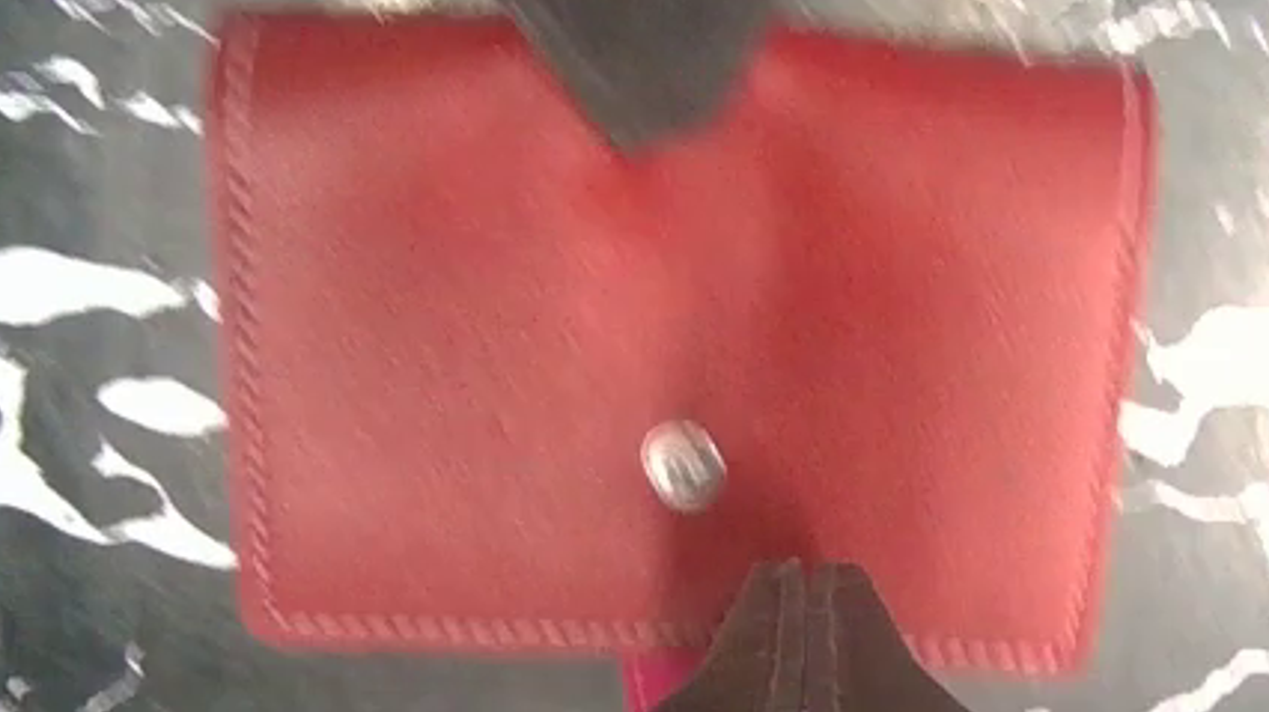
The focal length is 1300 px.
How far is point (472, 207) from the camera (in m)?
0.14
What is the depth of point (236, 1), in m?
0.15
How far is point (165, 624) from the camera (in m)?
0.17
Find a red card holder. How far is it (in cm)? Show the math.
Position in the image: (820, 287)
Edges: (228, 347), (1124, 386)
Apparent size = sqrt((1124 - 228)^2 + (386 - 347)^2) = 897 px
Actual size: about 10.2 cm
Depth = focal length * actual size / apparent size = 1300 * 10.2 / 897 = 14.8 cm
